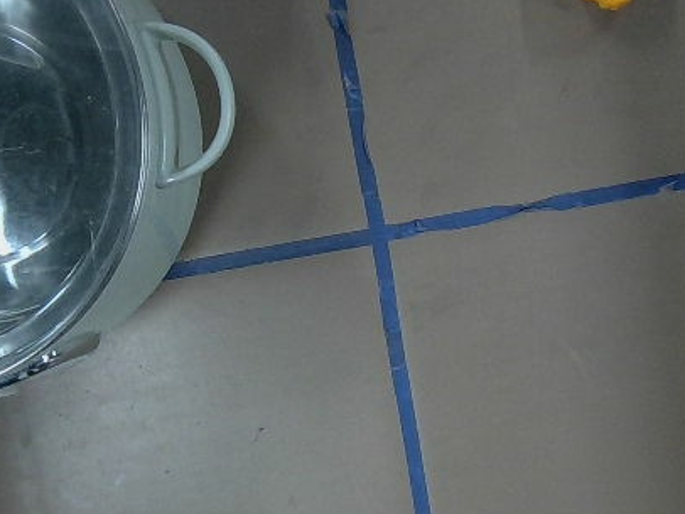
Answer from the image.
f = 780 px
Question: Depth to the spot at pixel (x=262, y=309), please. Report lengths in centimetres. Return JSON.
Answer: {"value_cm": 48.5}

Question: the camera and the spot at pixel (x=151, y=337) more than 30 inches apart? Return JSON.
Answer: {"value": false}

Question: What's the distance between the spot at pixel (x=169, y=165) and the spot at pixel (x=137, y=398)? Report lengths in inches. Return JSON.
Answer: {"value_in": 7.5}

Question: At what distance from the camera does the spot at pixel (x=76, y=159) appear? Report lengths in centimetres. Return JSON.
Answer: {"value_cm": 43.3}

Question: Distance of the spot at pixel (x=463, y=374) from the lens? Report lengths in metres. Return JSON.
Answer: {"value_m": 0.487}

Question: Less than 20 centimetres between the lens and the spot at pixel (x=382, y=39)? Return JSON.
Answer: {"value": false}

